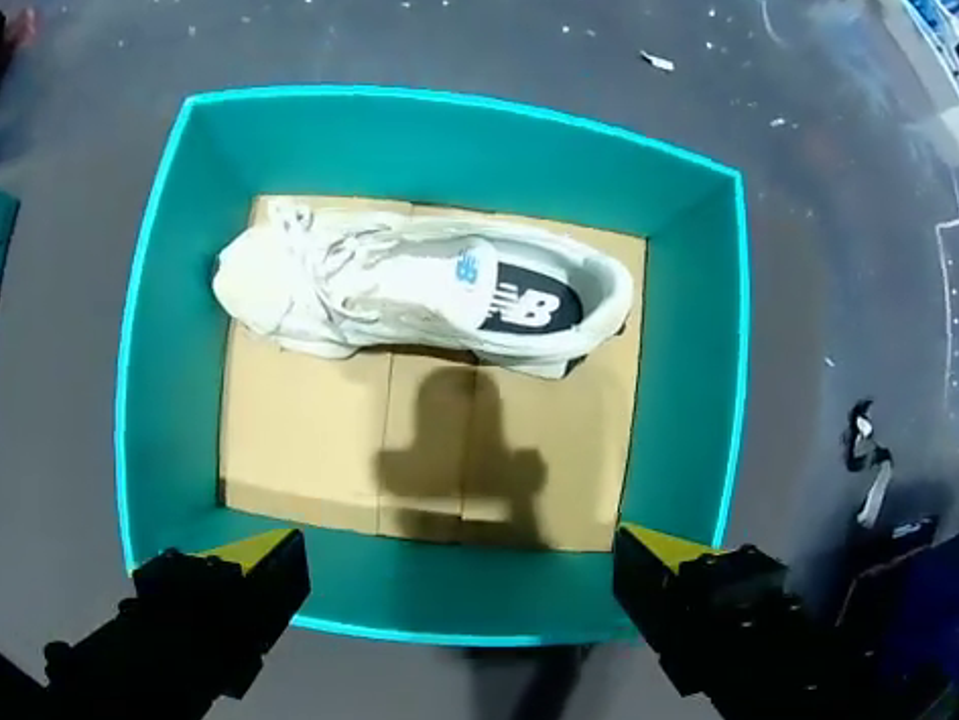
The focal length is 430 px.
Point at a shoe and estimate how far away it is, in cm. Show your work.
Location: (332, 281)
Edge pixels: (417, 344), (430, 216)
Size in the image = sqrt((430 - 417)^2 + (344 - 216)^2) = 129 px
Real size: about 7.7 cm
Distance from the camera = focal length * real size / size in the image = 430 * 7.7 / 129 = 25.7 cm
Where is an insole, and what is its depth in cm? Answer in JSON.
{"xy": [529, 302], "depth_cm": 30.0}
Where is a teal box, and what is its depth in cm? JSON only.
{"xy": [372, 143], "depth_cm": 25.1}
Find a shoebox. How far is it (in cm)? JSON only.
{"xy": [417, 444], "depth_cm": 33.7}
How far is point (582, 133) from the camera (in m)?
0.220
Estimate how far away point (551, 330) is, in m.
0.300
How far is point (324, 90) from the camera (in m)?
0.201
